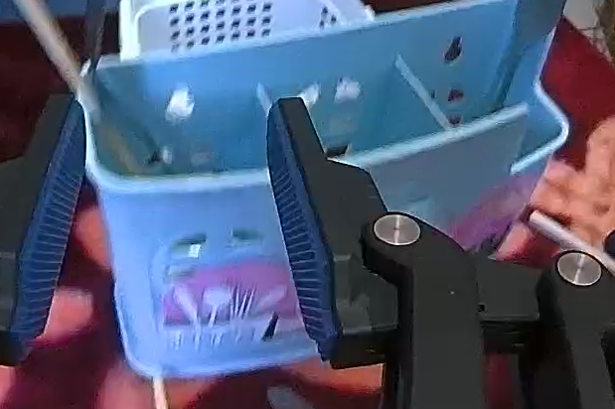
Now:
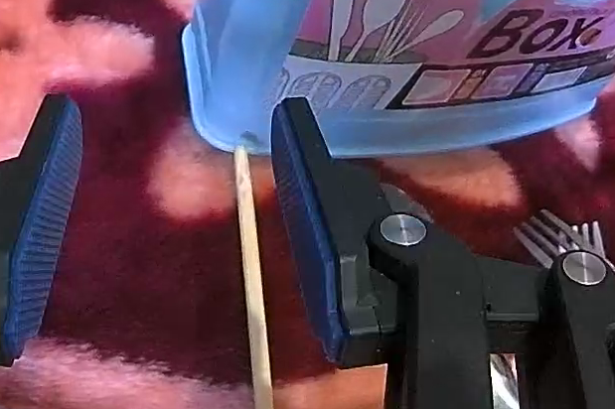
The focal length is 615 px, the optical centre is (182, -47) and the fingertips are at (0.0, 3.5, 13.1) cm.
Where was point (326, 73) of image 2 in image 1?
[199, 333]
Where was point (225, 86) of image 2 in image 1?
[136, 340]
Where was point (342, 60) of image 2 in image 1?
[206, 325]
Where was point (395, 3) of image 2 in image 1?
[226, 294]
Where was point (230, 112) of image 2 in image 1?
[148, 353]
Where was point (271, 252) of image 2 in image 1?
out of view
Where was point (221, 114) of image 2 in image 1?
[141, 355]
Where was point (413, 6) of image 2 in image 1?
[242, 293]
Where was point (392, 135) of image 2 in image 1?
[279, 348]
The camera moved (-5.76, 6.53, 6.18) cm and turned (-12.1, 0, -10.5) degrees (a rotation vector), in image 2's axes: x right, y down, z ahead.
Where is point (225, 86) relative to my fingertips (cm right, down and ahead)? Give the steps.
Match in image 1: (136, 340)
Lens distortion: too large to triangulate
Estimated depth ≈ 18.8 cm
Right of the camera = (x − centre x) × depth ÷ focal length = (225 − 182) × 18.8 ÷ 615 = 1.3 cm
Down from the camera = (y − centre y) × depth ÷ focal length = (86 − (-47)) × 18.8 ÷ 615 = 4.1 cm
Offset = (right, down, depth) − fingertips = (1.3, 4.1, 18.8) − (0.0, 3.5, 13.1) = (1.3, 0.6, 5.7) cm
Would closing now pinch that exact spot? no
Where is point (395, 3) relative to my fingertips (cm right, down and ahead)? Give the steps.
Match in image 1: (226, 294)
Lens distortion: large, but it mostly cancels out here
Corrected for the turn = (226, 294) rotated by (12.1, 0, 10.5) degrees = (176, 143)
Disparity in x = 176 − 395 = -219 px
Pixels from centre = 176 − 182 = -6 px
Depth = (focal length × move right − pixels from centre × move ahead) ÷ disparity = (615 × (-5.76) − (-6) × 6.18) ÷ (-219) = (-3542.4 − (-37.08)) ÷ (-219) = -3505.32 ÷ (-219) = 16.0 cm
Right of the camera ≈ 5.8 cm
Down from the camera ≈ 1.4 cm
Offset = (right, down, depth) − fingertips = (5.8, 1.4, 16.0) − (0.0, 3.5, 13.1) = (5.8, -2.1, 2.9) cm
Would closing now pinch that exact spot? no
